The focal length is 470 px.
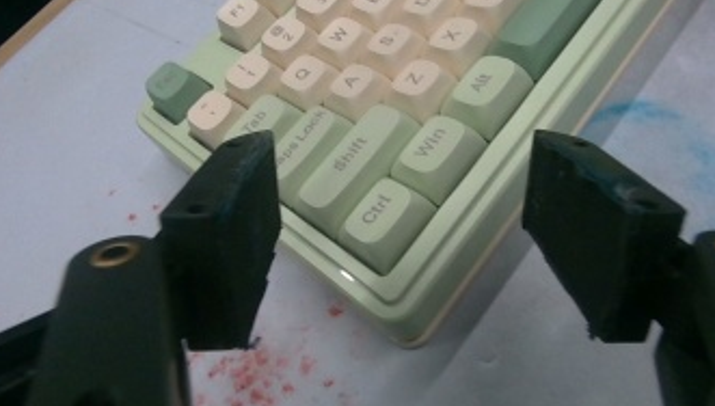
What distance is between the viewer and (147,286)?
0.07 meters

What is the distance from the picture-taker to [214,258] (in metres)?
0.08

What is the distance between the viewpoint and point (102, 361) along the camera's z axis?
5.8 cm

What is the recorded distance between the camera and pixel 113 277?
7.3 cm

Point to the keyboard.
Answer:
(385, 76)

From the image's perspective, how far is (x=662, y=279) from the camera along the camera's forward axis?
0.08 m

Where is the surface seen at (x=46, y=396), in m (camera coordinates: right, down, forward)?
(-0.035, 0.022, 0.054)

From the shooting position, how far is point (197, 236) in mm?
79

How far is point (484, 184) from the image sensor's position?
17.6 centimetres

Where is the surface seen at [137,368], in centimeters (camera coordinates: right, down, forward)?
(-2.6, 2.0, 5.7)

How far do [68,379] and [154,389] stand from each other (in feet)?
0.04

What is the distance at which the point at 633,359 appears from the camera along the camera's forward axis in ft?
0.53
